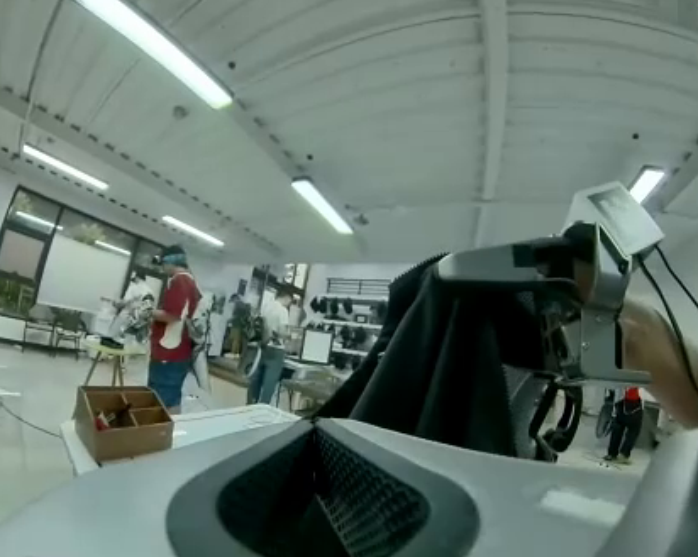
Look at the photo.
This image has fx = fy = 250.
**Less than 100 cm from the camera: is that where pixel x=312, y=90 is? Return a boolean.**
false

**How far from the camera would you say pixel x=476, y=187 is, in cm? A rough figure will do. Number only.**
268

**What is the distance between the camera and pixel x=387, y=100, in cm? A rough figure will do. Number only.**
181

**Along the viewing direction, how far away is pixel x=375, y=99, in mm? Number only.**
1808

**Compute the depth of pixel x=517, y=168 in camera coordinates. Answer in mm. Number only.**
2262

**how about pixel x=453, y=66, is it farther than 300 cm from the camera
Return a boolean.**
false

